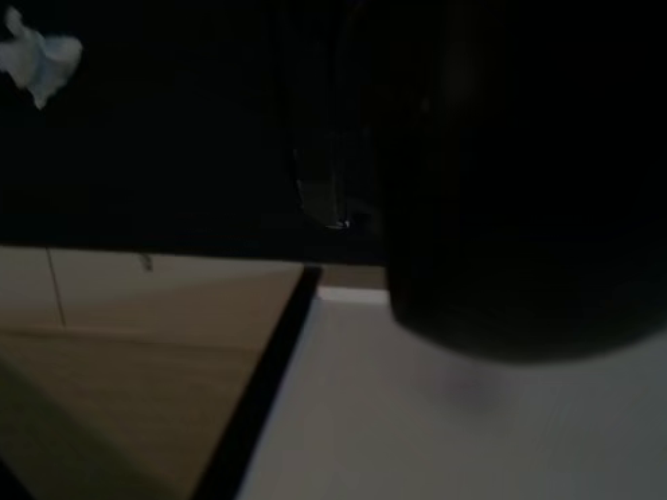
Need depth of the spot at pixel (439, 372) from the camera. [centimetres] 49.2 cm from the camera.
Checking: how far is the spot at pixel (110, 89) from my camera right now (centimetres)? Around 63.1 cm.
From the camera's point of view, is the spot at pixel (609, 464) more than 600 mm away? no
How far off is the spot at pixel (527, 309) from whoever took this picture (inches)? Around 4.4 in.
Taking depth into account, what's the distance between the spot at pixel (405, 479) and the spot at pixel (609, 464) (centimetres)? Somewhere around 15.1 cm.
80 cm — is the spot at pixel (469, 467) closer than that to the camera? yes
